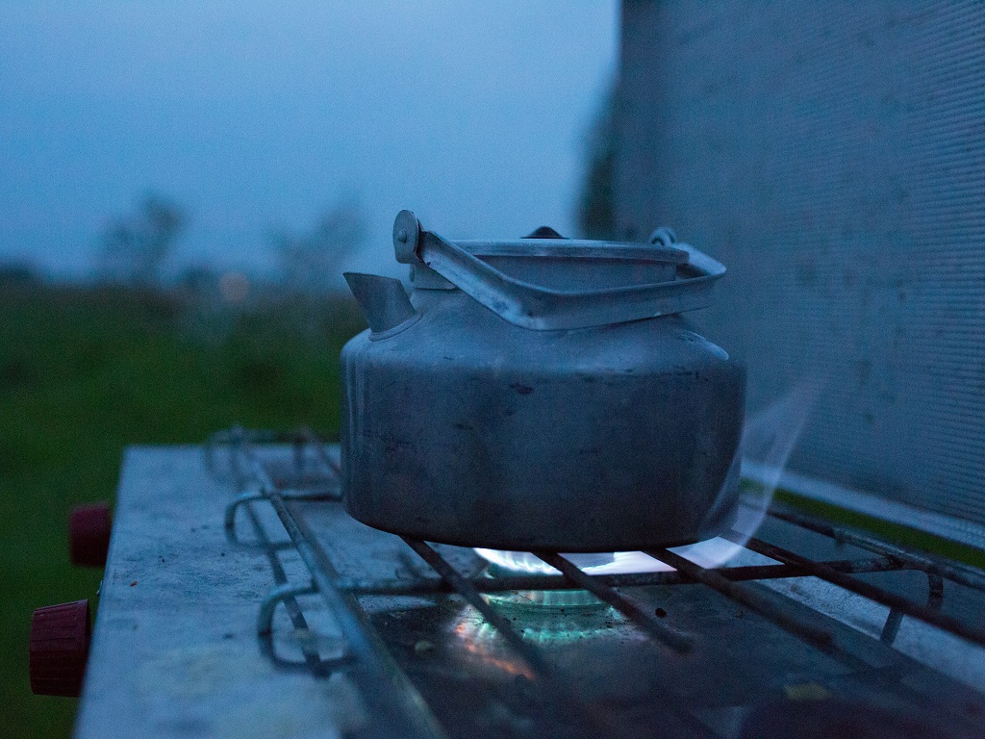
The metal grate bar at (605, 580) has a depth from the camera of 56.9 cm.
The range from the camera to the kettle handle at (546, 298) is 57.0 cm.
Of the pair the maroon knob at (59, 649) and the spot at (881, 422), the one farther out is the spot at (881, 422).
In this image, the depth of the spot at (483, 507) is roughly 57.5 cm.
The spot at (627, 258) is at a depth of 60.5 cm.
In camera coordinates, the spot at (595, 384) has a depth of 56.5 cm.
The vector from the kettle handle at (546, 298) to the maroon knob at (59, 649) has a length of 26.4 cm.
